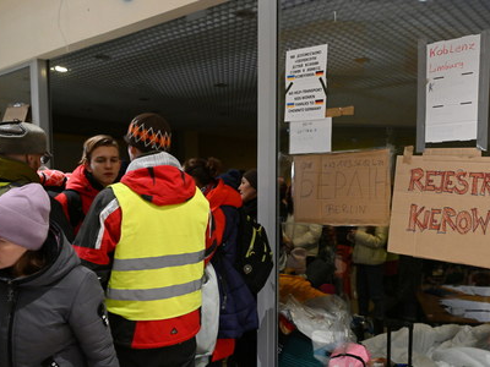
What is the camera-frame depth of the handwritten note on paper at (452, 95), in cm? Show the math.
Edge pixels: (453, 38), (451, 141)
Actual size across the line of sight ≈ 36.1 cm
Size in pixels = √((453 - 451)² + (141 - 38)²) = 103 px
Focal length ≈ 400 px
Distance from the camera = focal length × actual size / size in pixels = 400 × 36.1 / 103 = 140.2 cm
